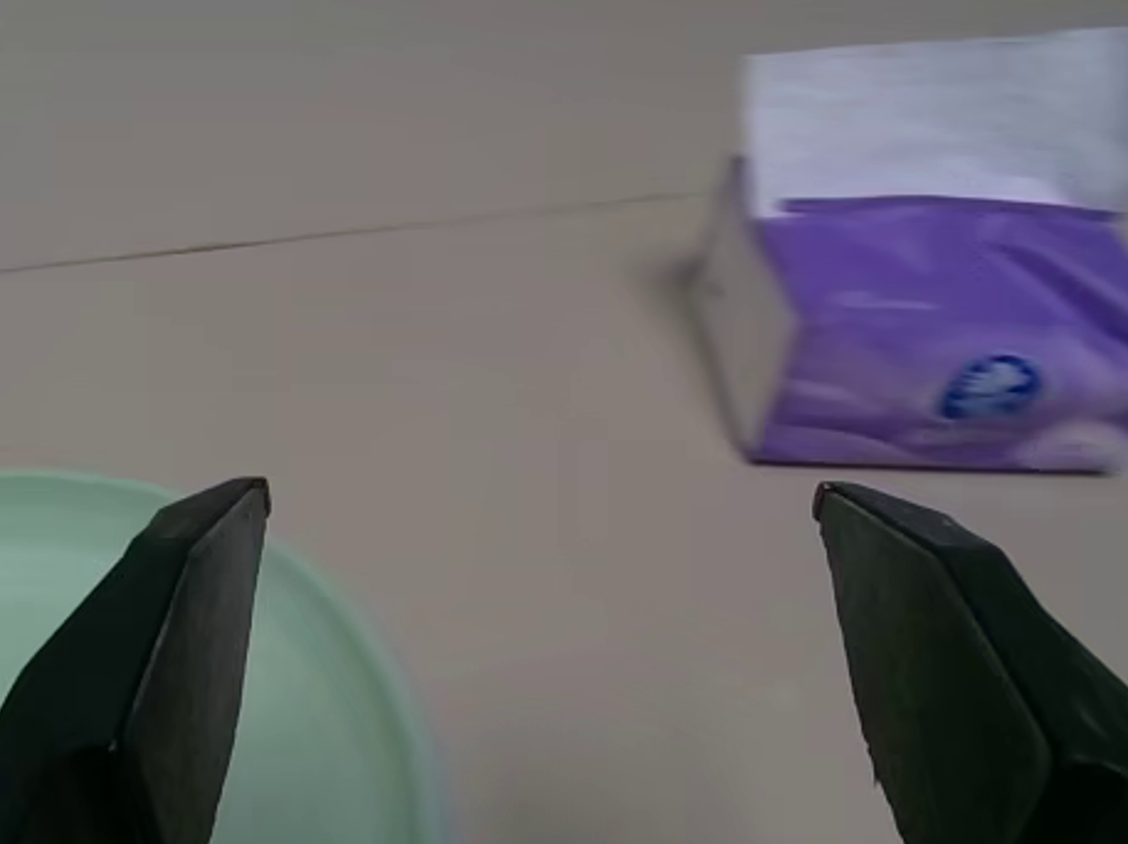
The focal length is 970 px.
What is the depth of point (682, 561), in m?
0.269
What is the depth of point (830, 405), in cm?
27.6
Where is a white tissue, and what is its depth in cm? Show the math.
Position in the image: (1045, 117)
Edge pixels: (959, 44), (962, 197)
Span in pixels = sqrt((962 - 959)^2 + (197 - 44)^2) = 153 px
Physical span ≈ 4.4 cm
Distance = focal length * physical span / span in pixels = 970 * 4.4 / 153 = 27.9 cm
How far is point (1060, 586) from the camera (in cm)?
27.0
